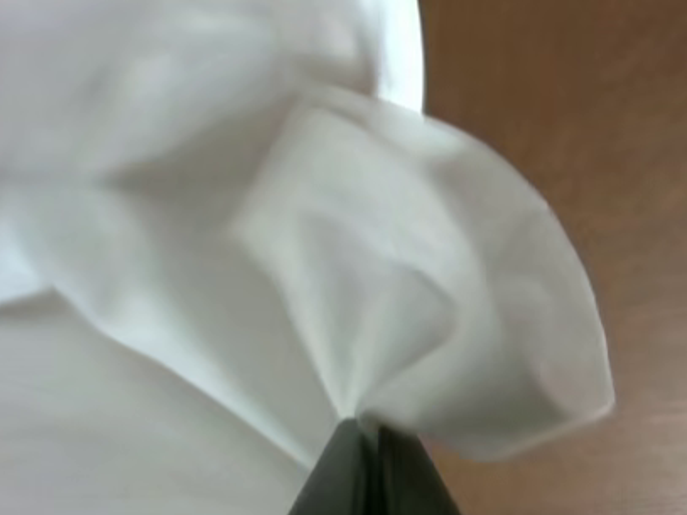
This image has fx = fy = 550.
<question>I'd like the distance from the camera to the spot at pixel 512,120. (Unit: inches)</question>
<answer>Its depth is about 6.6 inches.</answer>
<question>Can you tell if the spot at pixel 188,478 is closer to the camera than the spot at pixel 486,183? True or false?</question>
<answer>False.</answer>
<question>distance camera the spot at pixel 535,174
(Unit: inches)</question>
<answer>Approximately 6.6 inches.</answer>
